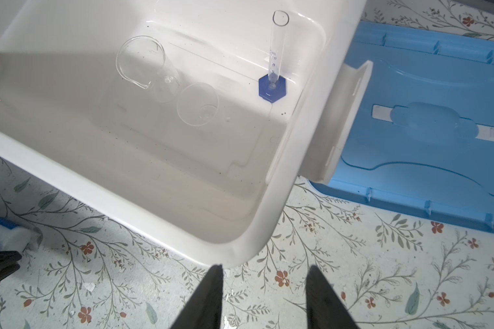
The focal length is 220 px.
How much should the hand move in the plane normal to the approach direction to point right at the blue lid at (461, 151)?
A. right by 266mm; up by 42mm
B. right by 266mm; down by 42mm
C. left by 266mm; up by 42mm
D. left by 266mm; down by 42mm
B.

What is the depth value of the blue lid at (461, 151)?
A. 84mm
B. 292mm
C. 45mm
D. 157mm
B.

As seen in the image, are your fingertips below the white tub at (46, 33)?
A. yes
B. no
A.

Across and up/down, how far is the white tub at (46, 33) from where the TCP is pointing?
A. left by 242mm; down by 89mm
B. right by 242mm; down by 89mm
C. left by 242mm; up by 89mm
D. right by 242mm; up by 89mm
C.

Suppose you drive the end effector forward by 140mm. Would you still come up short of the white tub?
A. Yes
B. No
A.

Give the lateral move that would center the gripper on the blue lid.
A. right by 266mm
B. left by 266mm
A.

